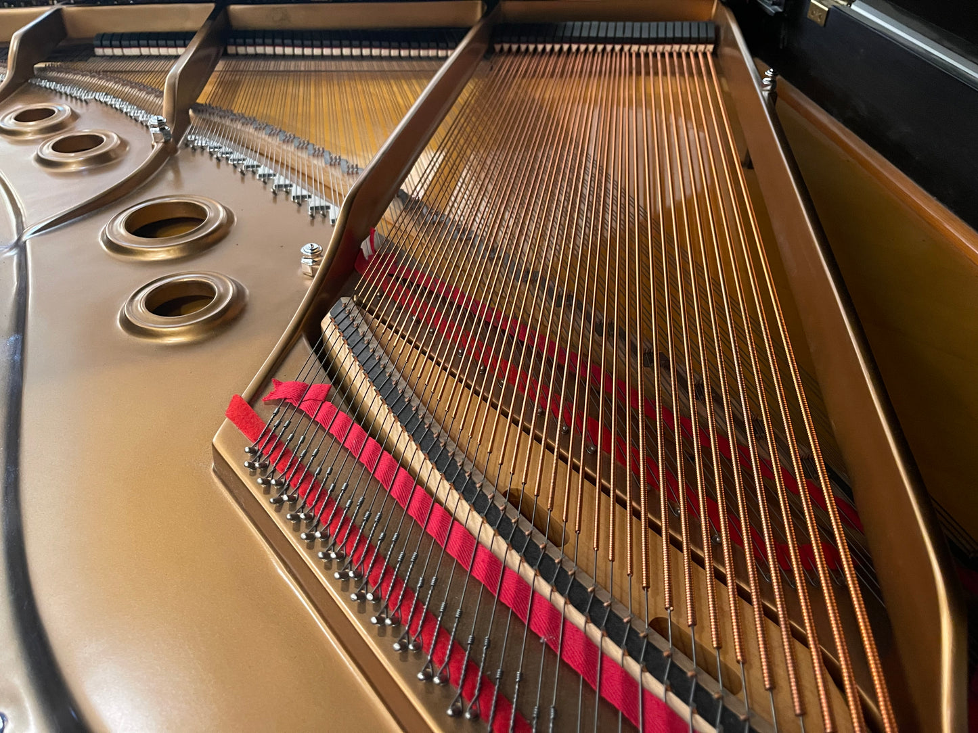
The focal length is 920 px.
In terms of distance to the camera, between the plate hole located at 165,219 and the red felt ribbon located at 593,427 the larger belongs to the plate hole.
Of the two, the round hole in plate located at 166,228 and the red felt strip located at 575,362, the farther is the round hole in plate.
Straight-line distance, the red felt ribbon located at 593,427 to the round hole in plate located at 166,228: 46 centimeters.
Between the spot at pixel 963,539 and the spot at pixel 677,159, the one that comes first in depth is the spot at pixel 963,539.
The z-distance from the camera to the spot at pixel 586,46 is 97 centimeters.
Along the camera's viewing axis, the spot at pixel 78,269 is 74 centimeters out.
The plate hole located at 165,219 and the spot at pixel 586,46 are 47 centimeters apart.
